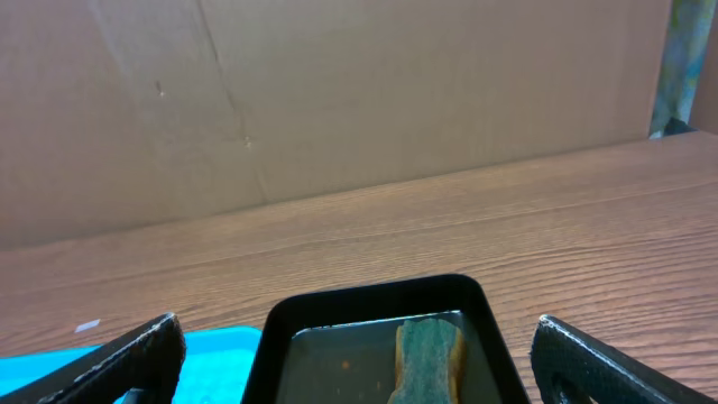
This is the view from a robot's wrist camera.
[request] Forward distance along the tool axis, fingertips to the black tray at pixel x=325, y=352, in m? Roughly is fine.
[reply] Around 0.17 m.
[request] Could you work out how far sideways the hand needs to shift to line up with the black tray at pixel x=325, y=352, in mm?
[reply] 28 mm to the left.
